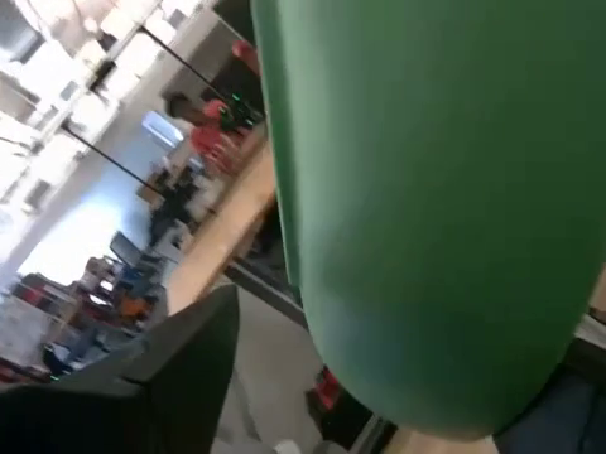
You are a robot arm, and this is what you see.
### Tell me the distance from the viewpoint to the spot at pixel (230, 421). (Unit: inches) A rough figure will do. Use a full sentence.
The depth of the spot at pixel (230, 421) is 97 in.

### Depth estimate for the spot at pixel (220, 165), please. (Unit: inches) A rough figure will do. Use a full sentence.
Measured from the camera, the spot at pixel (220, 165) is 107 in away.

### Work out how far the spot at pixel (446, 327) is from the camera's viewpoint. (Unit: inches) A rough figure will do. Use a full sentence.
Looking through the camera, the spot at pixel (446, 327) is about 3 in away.

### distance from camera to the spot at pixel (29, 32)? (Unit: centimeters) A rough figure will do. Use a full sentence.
From the lens, the spot at pixel (29, 32) is about 336 cm away.

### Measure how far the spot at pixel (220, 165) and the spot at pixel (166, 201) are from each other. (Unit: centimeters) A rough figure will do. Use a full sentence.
A straight line from the spot at pixel (220, 165) to the spot at pixel (166, 201) would be 53 cm long.

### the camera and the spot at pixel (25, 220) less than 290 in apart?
Yep.

